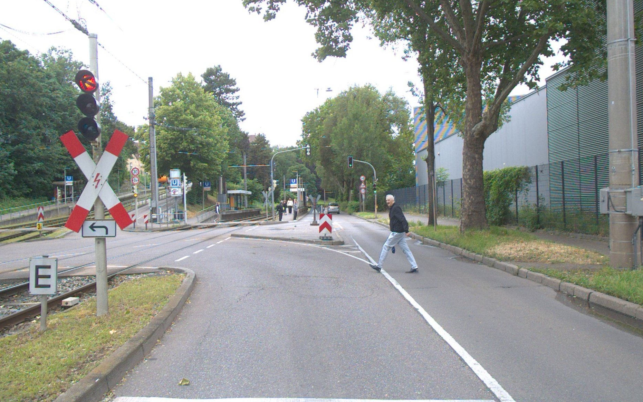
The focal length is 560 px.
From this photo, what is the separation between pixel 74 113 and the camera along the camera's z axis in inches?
3000

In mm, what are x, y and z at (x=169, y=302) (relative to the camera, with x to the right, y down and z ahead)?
(-2141, 1355, 7865)

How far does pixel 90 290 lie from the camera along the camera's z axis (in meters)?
10.9

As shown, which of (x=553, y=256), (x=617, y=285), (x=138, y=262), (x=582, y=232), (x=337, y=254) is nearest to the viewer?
(x=617, y=285)

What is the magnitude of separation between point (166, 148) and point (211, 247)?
39178 millimetres

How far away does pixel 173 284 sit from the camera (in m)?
9.83

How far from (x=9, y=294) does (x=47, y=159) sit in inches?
2493

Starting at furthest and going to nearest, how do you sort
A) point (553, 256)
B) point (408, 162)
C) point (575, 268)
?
point (408, 162) → point (553, 256) → point (575, 268)

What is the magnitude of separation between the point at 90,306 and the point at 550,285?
8.24m

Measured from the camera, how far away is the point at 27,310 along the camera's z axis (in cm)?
953

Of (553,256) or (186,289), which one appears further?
(553,256)

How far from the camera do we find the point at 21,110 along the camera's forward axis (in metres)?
67.2

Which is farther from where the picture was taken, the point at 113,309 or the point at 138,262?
the point at 138,262

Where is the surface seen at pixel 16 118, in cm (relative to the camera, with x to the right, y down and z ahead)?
(-3496, -903, 6457)

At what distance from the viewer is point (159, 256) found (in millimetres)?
16864

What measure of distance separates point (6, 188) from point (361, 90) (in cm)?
4386

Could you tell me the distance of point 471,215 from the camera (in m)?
19.1

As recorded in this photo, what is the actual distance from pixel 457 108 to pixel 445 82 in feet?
12.1

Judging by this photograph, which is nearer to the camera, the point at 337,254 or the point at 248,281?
the point at 248,281

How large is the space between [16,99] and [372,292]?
65876mm

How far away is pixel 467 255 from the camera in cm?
1708

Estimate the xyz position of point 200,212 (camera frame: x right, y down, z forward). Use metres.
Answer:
(-13.37, 1.25, 61.79)

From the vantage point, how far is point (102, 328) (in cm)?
646
